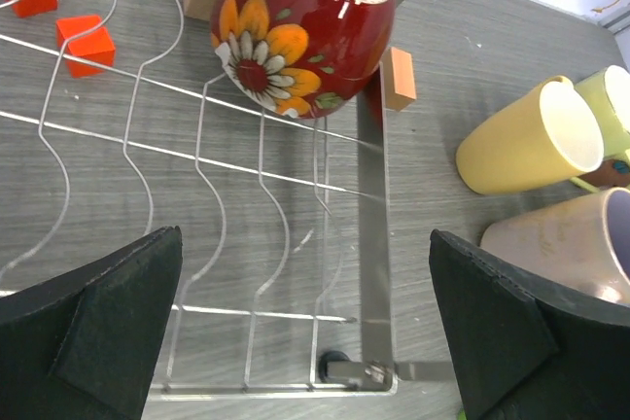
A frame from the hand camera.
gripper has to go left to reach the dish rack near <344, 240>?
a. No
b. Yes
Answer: a
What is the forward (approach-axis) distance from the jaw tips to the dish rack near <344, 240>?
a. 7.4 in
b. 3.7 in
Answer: b
